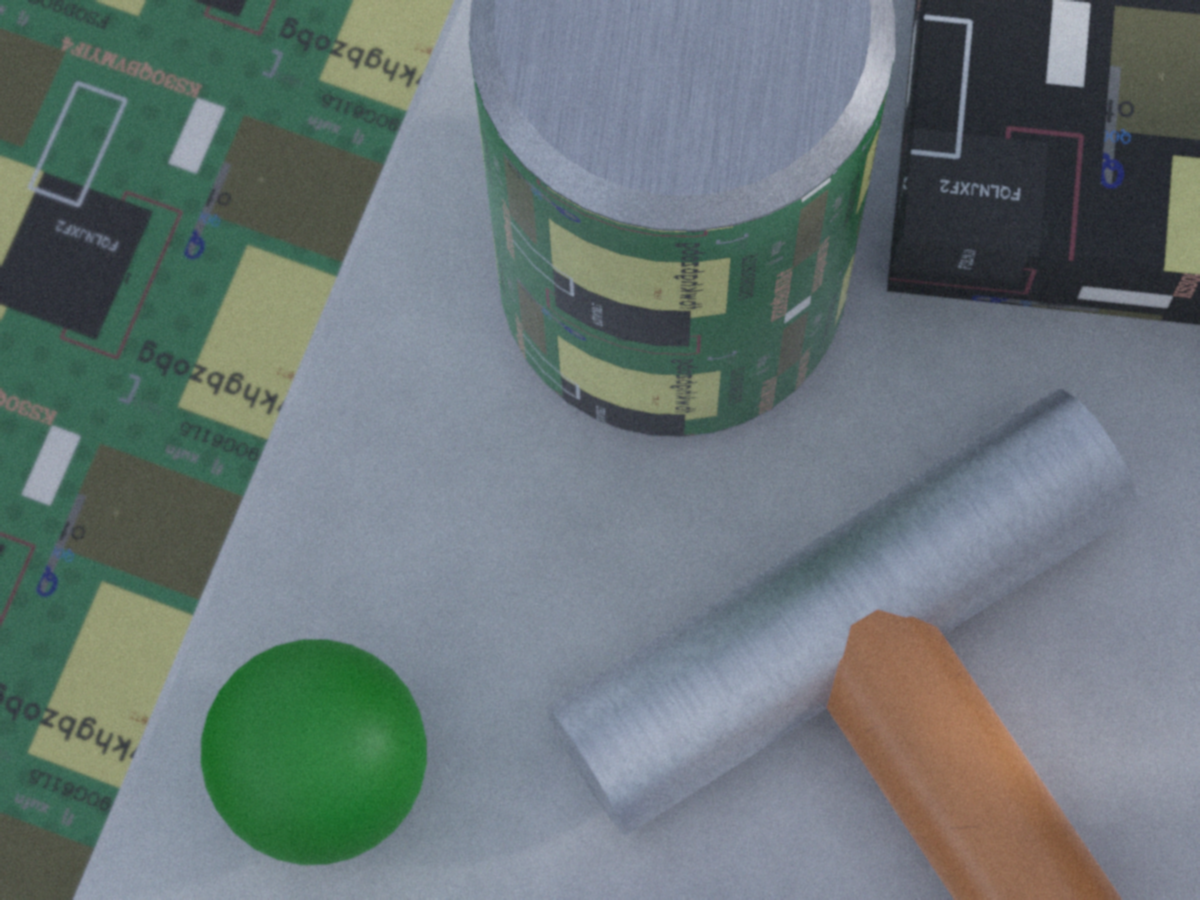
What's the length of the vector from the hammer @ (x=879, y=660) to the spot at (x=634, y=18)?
13.2 cm
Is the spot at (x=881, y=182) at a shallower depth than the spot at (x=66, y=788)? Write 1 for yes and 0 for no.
1
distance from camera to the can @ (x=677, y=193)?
48.6 cm
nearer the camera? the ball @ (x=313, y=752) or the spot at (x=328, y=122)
The ball @ (x=313, y=752)
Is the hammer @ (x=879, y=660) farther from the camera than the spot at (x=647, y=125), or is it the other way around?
The hammer @ (x=879, y=660)
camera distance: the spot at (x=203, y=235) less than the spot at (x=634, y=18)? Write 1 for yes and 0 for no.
0
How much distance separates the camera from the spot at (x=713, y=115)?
48.9 cm
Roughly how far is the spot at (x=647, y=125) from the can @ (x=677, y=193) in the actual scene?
1.2 cm
